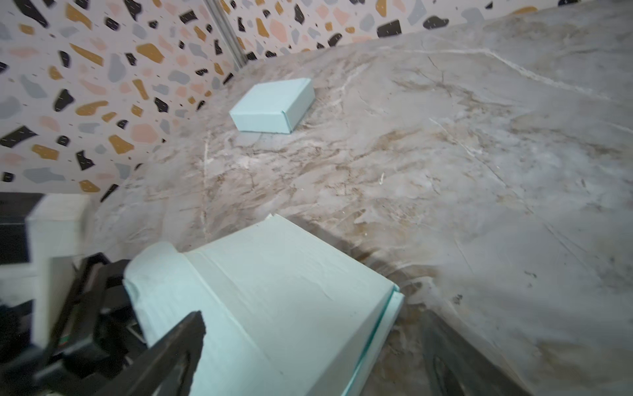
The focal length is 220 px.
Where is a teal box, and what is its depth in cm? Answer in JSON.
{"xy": [271, 109], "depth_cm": 41.1}
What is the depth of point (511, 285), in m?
0.176
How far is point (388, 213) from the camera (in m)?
0.251
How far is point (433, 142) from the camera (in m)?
0.288
